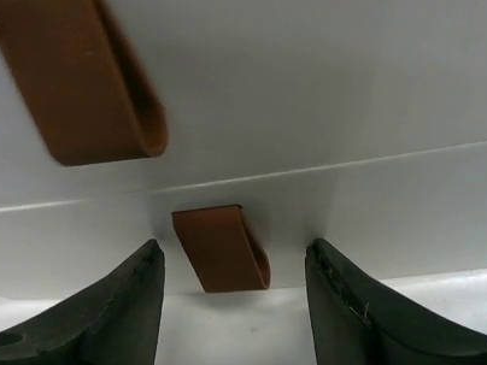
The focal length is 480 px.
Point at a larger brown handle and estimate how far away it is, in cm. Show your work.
Location: (93, 102)
Edge pixels: (20, 91), (125, 39)
Size in the image = √((125 - 20)² + (91 - 39)²) = 117 px
Real size ≈ 2.3 cm
Depth = focal length × real size / size in the image = 480 × 2.3 / 117 = 9.4 cm
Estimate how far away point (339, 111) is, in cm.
10.0
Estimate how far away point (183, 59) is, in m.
0.09
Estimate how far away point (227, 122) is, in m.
0.10
